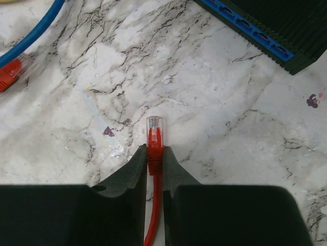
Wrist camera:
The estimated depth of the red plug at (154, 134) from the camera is 0.147 metres.
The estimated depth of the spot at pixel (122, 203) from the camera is 0.057 metres.
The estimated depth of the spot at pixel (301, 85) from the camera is 0.142 metres.
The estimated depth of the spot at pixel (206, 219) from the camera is 0.030 metres.
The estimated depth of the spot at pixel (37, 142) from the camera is 0.169 metres.
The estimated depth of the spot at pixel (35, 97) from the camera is 0.170 metres.
